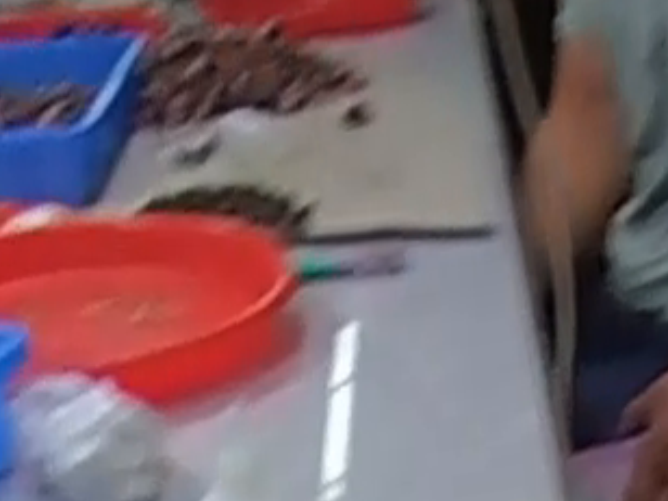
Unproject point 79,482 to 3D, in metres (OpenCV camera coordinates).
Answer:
(-0.109, 0.099, 0.673)

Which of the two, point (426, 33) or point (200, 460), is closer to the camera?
point (200, 460)

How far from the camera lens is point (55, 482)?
2.205ft

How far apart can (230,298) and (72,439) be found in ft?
1.10

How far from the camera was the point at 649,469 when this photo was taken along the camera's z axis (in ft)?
3.49

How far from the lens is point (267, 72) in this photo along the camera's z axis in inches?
58.33

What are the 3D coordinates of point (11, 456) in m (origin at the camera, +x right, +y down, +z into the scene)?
(-0.143, 0.091, 0.699)

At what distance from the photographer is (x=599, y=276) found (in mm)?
1313

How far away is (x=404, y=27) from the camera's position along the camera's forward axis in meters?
1.91

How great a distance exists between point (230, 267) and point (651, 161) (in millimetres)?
410

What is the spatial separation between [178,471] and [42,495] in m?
0.06

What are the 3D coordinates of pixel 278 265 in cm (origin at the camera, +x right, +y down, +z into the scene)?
(-3.5, 1.0, 101.3)

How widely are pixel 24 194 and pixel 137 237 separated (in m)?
0.27

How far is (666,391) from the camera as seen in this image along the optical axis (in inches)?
43.05

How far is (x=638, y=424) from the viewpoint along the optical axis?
1129 millimetres

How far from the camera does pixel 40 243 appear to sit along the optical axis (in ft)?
3.30

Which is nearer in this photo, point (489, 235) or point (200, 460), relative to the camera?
point (200, 460)

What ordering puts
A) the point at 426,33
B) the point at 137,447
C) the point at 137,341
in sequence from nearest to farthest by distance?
the point at 137,447, the point at 137,341, the point at 426,33

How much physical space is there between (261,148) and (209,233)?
26.4 cm

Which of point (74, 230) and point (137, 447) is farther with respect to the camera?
point (74, 230)

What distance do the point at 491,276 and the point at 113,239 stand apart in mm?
242

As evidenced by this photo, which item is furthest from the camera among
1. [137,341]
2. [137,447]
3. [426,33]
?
[426,33]

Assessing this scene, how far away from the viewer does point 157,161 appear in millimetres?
1279
